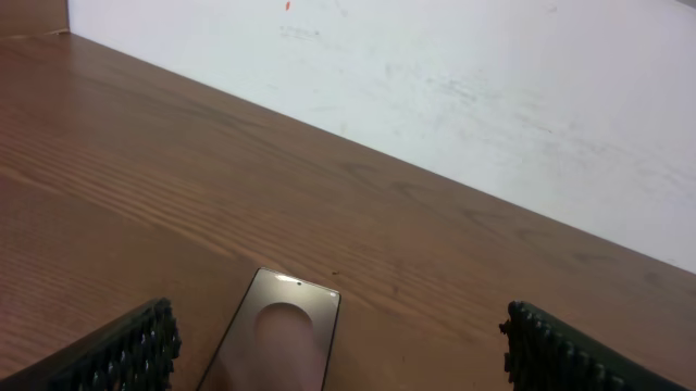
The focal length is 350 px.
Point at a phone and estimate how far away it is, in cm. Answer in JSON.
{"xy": [274, 349], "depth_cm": 25.8}
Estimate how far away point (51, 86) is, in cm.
43.4
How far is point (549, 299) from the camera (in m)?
0.431
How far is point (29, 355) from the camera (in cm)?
20.3
